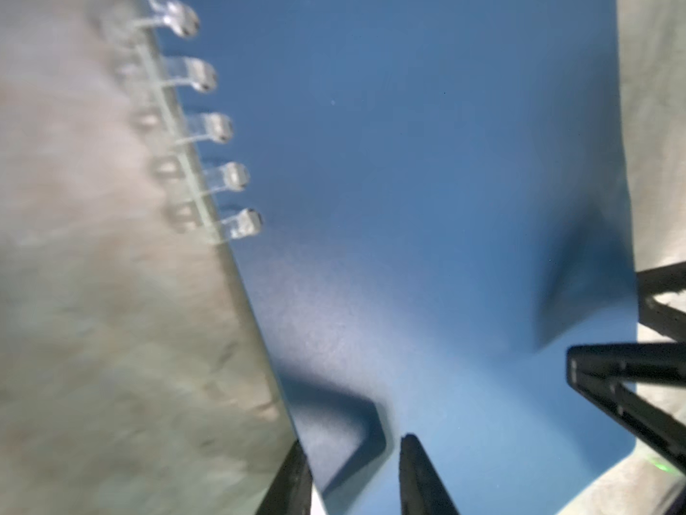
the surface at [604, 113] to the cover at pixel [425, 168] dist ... 0.089 metres
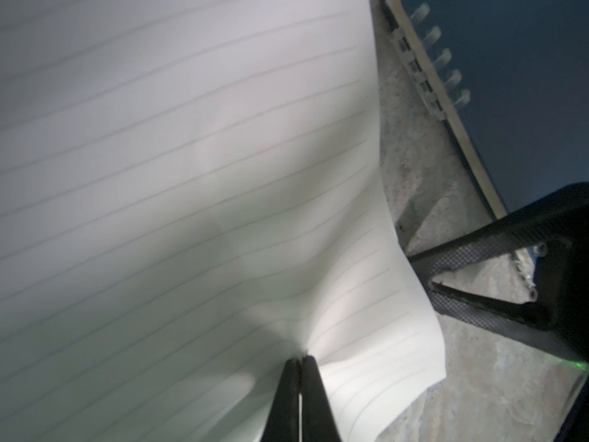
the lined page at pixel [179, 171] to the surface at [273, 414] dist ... 0.066 metres
